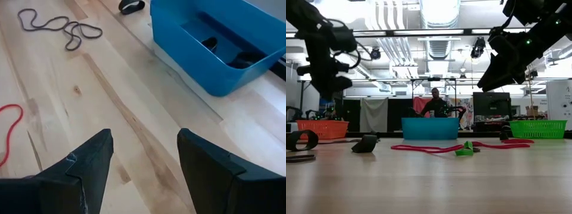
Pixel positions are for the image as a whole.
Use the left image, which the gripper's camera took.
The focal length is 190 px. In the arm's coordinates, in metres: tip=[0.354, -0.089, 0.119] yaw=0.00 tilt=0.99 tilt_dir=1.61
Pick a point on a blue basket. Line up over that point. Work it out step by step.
Blue basket: pixel (226, 48)
Spot straight below the gripper: (145, 189)
Offset right in the image: about 0.146 m
Offset up in the image: about 0.222 m
Image right, in the arm's axes = (cos(yaw), sin(yaw)) = (cos(0.00), sin(0.00)) = (1.000, 0.000)
Image up, in the arm's axes = (-sin(yaw), cos(yaw)) = (0.000, 1.000)
Move = offset right * image right + offset up * image up = 0.146 * (1.000, 0.000) + 0.222 * (0.000, 1.000) = (0.146, 0.222) m
New position = tip + move = (0.354, -0.089) + (0.146, 0.222) = (0.500, 0.133) m
Distance to move = sqrt(0.146^2 + 0.222^2) = 0.266 m
Lined up before moving (within 0.02 m)? 0.266 >= 0.02, so no
